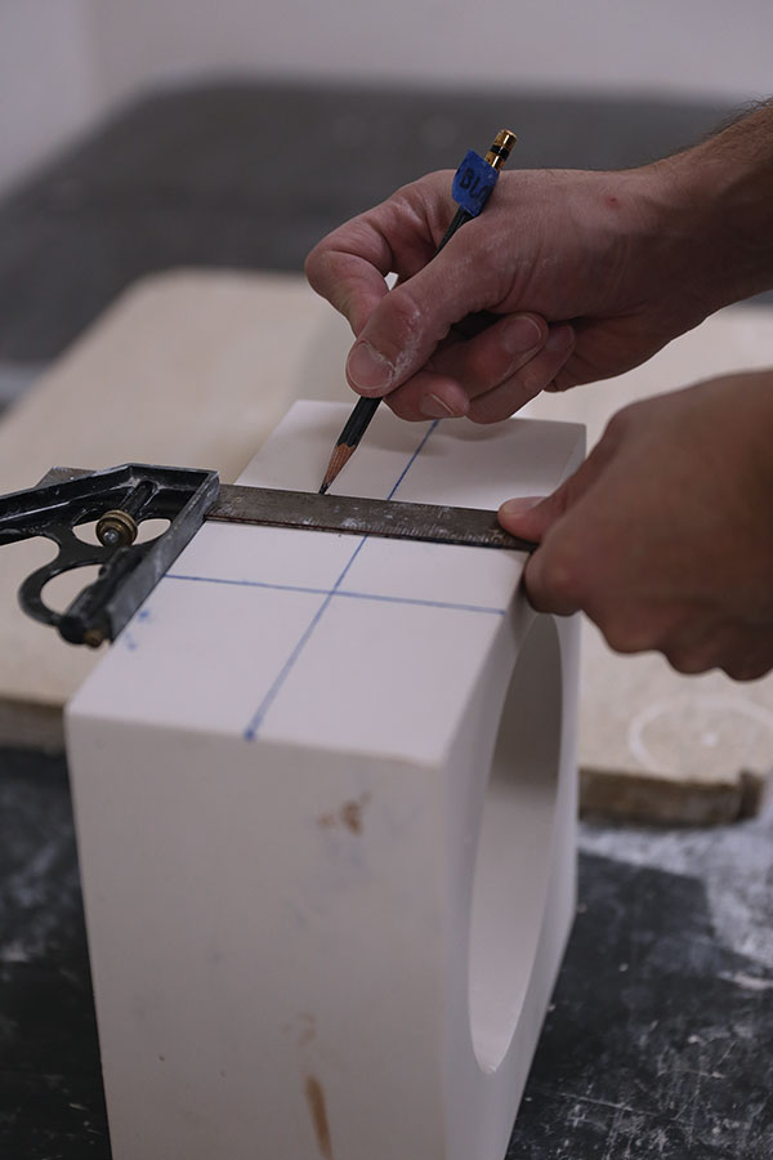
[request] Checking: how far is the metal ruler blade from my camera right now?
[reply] 703 mm
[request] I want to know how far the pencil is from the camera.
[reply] 757 mm
